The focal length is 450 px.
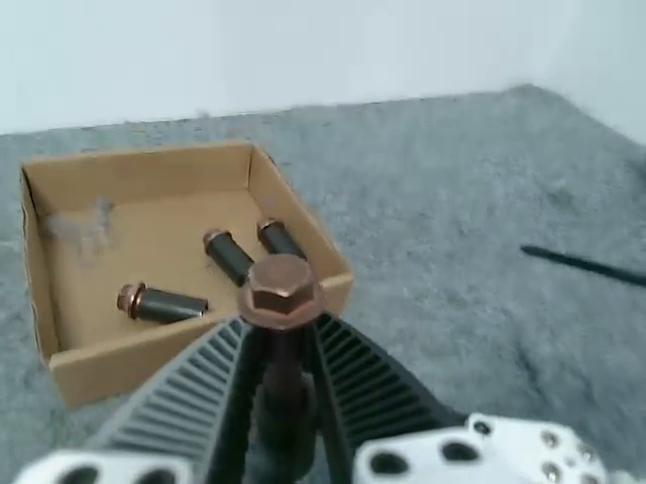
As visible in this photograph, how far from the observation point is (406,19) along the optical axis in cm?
49.3

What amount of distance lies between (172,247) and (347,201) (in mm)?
153

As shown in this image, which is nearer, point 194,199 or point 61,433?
point 61,433

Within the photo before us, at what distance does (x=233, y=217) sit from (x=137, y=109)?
16.3 centimetres

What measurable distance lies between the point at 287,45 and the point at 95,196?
24.0 centimetres

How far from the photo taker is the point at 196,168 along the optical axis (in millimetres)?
335

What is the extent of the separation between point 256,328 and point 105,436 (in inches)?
1.65

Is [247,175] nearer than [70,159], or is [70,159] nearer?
[70,159]

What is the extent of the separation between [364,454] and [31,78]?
40.6 centimetres

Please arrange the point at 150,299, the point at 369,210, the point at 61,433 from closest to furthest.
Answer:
the point at 61,433 → the point at 150,299 → the point at 369,210

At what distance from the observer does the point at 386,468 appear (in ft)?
0.24

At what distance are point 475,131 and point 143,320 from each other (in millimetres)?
407

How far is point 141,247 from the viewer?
1.009ft

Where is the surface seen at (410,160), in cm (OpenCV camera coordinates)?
(8.7, -8.7, 44.6)

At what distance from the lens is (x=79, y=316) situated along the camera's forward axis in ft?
0.86

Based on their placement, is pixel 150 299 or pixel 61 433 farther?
pixel 150 299

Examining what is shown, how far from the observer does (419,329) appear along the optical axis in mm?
299

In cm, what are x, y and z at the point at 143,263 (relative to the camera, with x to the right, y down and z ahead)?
(-11.6, 1.0, 29.9)

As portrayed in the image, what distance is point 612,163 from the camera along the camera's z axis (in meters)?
0.50

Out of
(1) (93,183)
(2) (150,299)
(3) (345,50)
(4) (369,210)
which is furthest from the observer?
(3) (345,50)

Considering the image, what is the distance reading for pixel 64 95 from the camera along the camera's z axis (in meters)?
0.38

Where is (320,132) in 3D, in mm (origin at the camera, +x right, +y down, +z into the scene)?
(-1, -118, 462)

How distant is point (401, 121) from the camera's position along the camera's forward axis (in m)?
0.50
